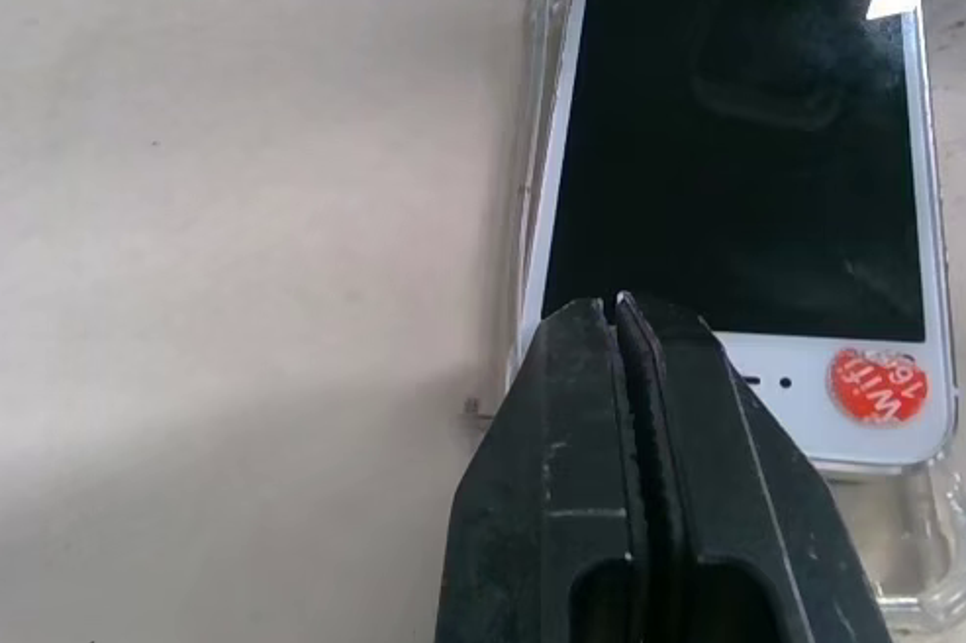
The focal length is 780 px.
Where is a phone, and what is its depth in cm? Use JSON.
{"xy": [739, 171], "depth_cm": 11.8}
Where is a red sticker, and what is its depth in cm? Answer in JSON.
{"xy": [878, 387], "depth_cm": 9.7}
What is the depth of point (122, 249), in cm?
13.0
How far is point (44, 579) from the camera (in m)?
0.10
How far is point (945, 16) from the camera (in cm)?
14.5
